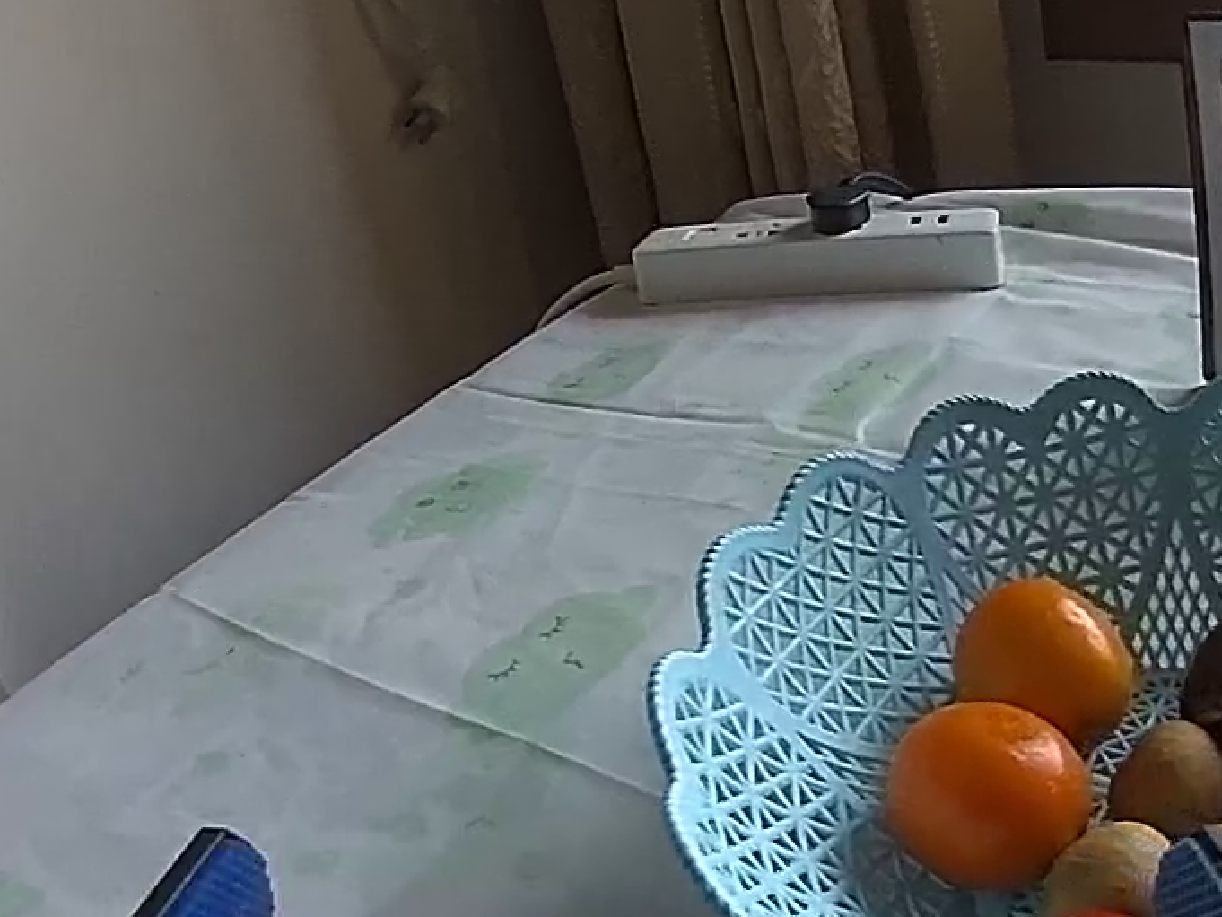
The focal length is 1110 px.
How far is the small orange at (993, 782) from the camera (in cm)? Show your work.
Real span ≈ 3.6 cm
Opposite edges: (922, 863), (1047, 722)
Apparent span = √((1047 - 922)² + (863 - 722)²) = 188 px
Depth = focal length × real span / apparent span = 1110 × 3.6 / 188 = 21.3 cm
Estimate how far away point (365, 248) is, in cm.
78.2
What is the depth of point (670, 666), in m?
0.20
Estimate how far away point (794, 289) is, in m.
0.54
